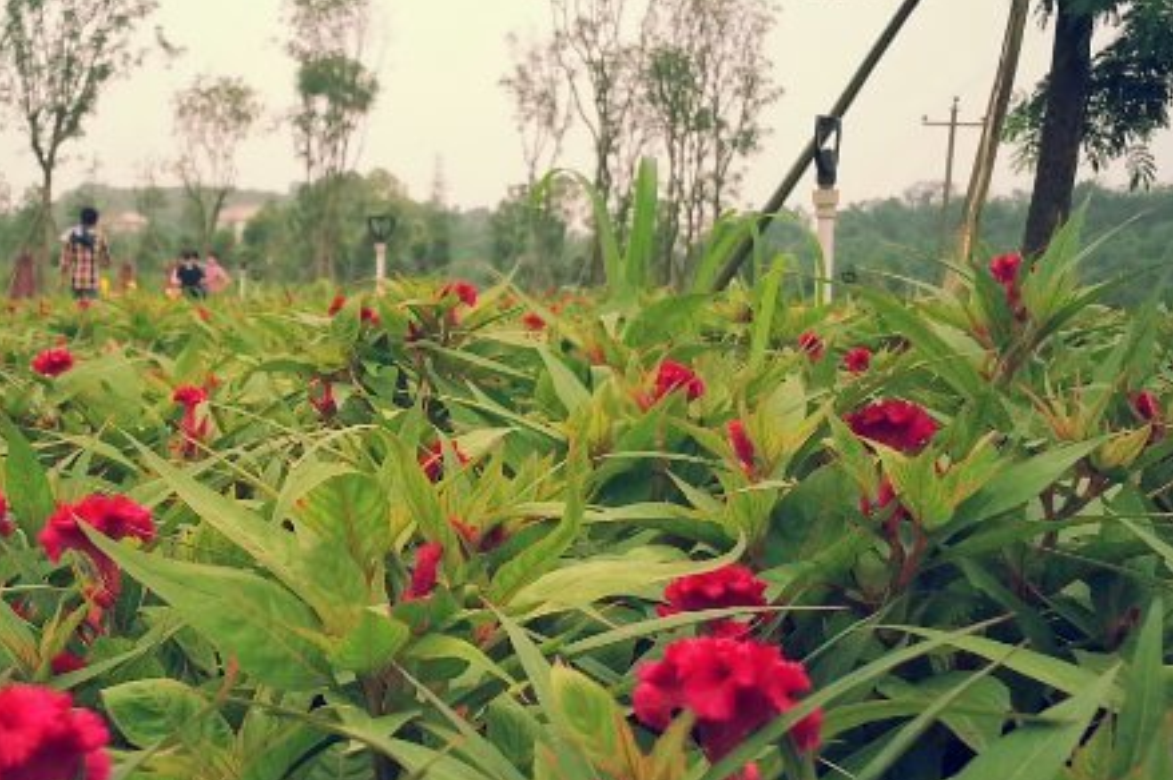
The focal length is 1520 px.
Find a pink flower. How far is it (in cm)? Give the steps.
Location: (725, 690)
Endpoints: (637, 682), (818, 714)
Apparent size = √((818 - 637)² + (714 - 682)²) = 184 px
Real size ≈ 6.2 cm
Distance from the camera = focal length · real size / apparent size = 1520 · 6.2 / 184 = 51.2 cm
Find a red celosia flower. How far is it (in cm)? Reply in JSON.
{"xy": [4, 765], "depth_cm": 45.5}
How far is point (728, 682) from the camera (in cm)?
51.2
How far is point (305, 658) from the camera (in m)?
0.592
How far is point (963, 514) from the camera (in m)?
0.676
